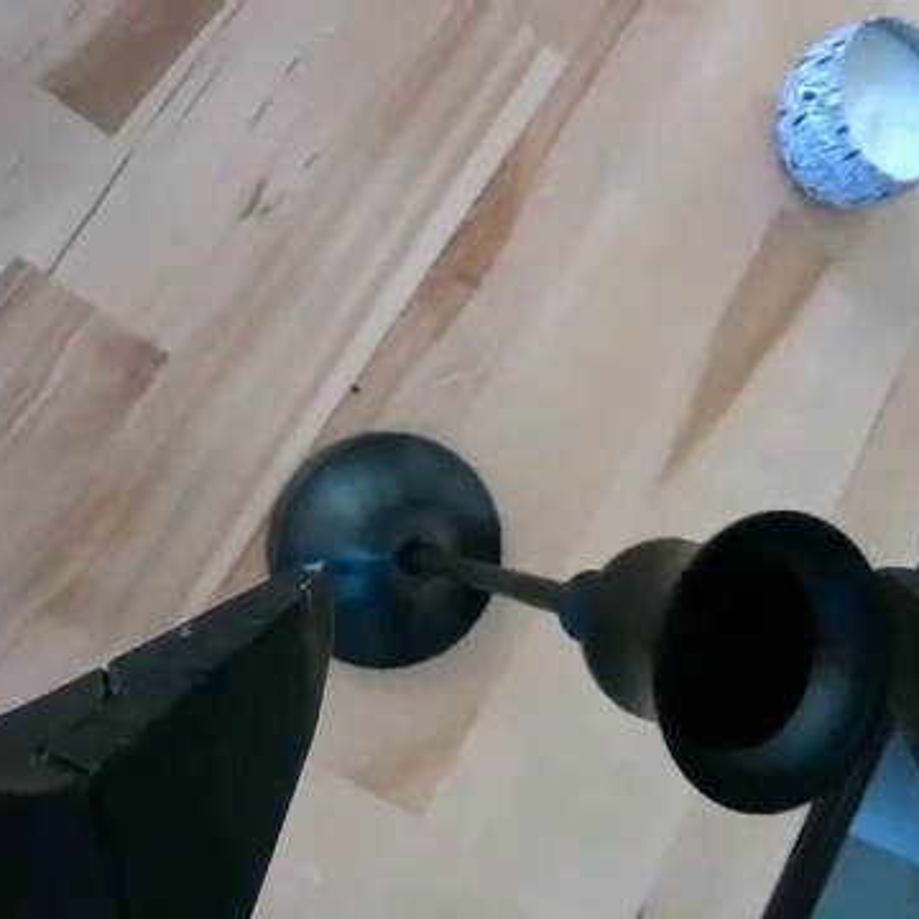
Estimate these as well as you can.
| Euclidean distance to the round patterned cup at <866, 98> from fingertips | 0.27 m. |
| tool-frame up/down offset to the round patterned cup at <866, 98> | 0.08 m up. |
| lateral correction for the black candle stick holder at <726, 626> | Right. |
